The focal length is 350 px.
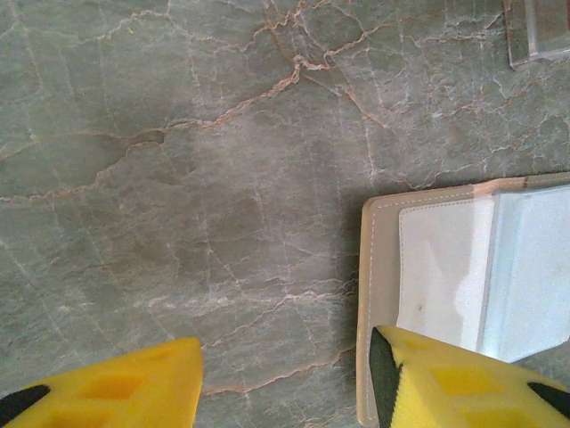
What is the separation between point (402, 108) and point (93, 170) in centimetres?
11.9

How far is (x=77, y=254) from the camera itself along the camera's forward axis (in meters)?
0.115

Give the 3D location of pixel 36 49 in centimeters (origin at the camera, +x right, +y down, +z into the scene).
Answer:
(-7.0, -4.8, 10.0)

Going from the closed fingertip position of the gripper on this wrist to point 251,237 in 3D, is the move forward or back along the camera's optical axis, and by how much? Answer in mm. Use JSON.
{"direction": "forward", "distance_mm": 41}

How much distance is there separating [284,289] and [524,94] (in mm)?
147

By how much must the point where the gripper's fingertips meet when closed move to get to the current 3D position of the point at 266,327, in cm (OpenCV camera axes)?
(-0.7, 1.2, 5.1)

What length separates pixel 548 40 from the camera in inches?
6.21

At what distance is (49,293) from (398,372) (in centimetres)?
10.9

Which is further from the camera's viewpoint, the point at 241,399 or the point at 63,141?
the point at 241,399

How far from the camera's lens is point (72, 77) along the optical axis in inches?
4.10

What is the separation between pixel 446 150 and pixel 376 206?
0.173 ft

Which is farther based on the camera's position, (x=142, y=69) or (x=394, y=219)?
(x=394, y=219)

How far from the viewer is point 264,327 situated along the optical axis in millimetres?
145

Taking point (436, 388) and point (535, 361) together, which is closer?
point (436, 388)

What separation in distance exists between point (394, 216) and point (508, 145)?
0.267ft

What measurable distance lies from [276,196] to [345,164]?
0.031m

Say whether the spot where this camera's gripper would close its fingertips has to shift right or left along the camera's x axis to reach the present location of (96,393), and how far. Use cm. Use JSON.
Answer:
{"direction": "left", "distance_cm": 3.8}

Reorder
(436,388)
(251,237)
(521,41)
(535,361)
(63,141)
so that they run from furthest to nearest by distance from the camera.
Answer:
(535,361)
(521,41)
(251,237)
(63,141)
(436,388)

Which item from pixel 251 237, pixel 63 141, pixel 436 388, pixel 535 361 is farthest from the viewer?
pixel 535 361

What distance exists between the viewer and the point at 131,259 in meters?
0.121

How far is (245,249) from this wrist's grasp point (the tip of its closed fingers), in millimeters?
49

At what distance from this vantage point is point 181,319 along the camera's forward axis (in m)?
0.132

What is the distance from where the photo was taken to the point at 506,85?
162 millimetres

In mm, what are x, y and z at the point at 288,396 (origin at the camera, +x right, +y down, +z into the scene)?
(3, 81, 156)

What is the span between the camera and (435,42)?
14.4 centimetres

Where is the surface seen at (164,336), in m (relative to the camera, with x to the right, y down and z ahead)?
(-0.044, 0.046, 0.131)

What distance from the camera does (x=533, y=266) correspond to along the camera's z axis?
6.98 inches
